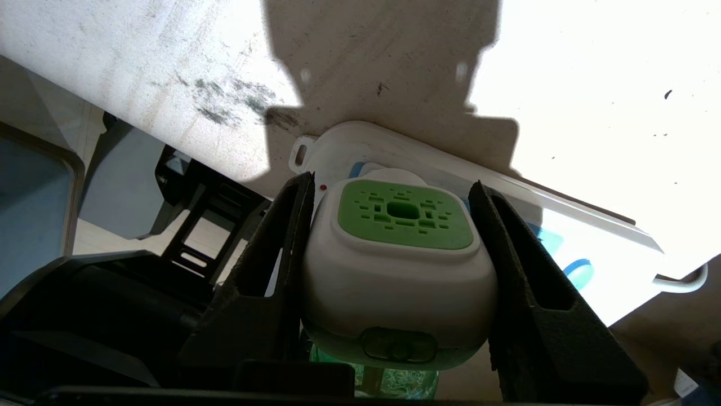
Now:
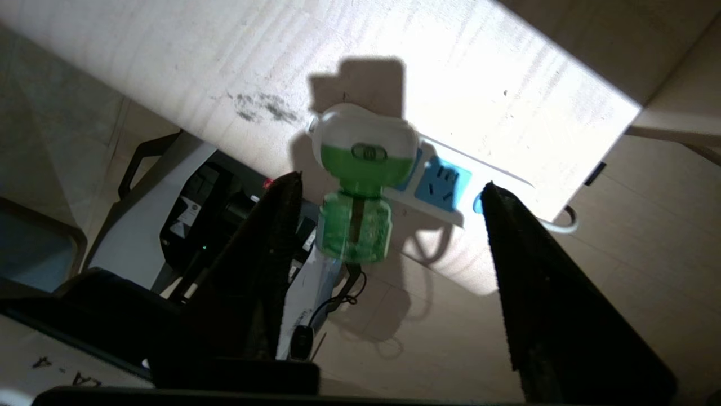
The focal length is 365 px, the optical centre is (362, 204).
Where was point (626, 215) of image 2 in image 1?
hidden
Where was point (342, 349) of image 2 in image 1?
hidden
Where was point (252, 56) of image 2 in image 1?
[212, 10]
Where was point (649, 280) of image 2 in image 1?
hidden
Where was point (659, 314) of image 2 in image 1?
hidden
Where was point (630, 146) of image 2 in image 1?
hidden
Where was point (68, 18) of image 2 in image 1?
out of view
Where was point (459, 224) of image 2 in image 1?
hidden
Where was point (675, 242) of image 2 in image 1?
out of view
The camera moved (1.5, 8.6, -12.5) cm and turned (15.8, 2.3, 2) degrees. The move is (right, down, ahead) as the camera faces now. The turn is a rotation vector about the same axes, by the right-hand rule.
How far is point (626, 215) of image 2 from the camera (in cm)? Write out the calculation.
Match in image 1: hidden, so can't triangulate
Depth ~ 114.5 cm
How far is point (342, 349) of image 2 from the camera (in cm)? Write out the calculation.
Match in image 1: hidden, so can't triangulate
Depth ~ 135.3 cm
